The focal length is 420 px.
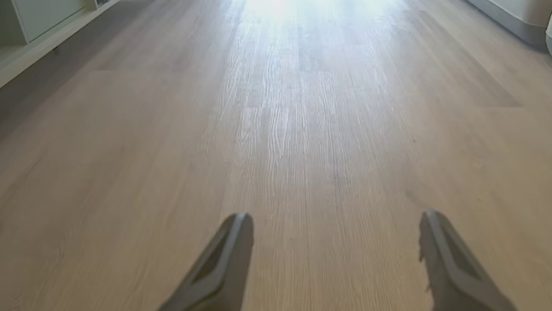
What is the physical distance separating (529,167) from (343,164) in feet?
1.591

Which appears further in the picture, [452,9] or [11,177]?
[452,9]

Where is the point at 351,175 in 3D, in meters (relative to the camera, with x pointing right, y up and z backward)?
(0.184, -0.049, -1.008)

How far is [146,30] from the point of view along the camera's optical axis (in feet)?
6.698

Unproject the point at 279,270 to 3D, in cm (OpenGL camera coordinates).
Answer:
(0.6, -21.5, -77.9)

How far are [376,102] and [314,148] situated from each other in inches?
13.66

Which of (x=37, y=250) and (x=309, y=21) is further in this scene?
(x=309, y=21)

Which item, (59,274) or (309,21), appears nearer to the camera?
(59,274)

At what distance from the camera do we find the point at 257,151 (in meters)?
1.129

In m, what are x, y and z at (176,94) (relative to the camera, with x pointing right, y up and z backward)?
(-0.321, 0.198, -1.446)

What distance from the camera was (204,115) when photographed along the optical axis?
131.2 centimetres

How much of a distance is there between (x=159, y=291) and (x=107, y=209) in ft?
0.930

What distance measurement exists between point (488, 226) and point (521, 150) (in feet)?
1.172

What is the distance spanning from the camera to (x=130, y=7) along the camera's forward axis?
2.377m

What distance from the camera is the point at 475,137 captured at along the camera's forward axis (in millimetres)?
1122

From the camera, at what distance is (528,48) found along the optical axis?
67.54 inches

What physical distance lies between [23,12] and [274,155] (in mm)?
803

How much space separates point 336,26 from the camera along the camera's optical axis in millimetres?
2047

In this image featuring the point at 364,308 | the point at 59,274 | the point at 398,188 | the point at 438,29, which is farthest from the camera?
the point at 438,29

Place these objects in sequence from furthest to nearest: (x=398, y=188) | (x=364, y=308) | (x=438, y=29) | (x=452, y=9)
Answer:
1. (x=452, y=9)
2. (x=438, y=29)
3. (x=398, y=188)
4. (x=364, y=308)

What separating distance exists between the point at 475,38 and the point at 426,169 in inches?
45.39

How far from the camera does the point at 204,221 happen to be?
0.909 m

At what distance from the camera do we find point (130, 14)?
7.430 feet
